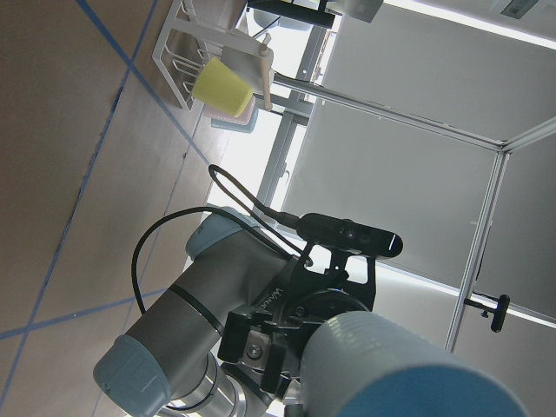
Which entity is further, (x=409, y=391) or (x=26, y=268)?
(x=26, y=268)

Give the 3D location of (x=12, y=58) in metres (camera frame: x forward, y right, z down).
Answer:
(0.376, -0.249, -0.143)

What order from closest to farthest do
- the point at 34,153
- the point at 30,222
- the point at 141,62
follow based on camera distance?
the point at 34,153 → the point at 30,222 → the point at 141,62

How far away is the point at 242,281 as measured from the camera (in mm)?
456

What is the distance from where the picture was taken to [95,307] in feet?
2.435

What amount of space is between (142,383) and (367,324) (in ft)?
1.010

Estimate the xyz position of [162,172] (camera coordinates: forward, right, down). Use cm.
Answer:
(86.4, -24.9, -8.2)

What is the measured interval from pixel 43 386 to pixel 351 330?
0.655 metres

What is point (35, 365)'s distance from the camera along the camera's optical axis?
595 millimetres

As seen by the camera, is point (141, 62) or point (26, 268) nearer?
point (26, 268)

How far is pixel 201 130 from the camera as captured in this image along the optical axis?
105.4 centimetres

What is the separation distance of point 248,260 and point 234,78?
0.340 meters

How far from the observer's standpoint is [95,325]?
2.520 ft

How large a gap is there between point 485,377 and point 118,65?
1.900 ft

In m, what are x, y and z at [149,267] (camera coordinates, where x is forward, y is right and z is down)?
(0.991, -0.315, 0.138)

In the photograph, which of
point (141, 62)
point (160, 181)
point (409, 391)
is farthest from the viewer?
point (160, 181)

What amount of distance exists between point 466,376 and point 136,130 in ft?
2.143

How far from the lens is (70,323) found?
2.193ft

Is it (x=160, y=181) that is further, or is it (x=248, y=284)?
(x=160, y=181)

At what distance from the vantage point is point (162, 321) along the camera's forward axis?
432 mm

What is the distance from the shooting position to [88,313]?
720mm

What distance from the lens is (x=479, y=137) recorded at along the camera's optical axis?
138.4 centimetres

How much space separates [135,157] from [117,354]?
38.1cm
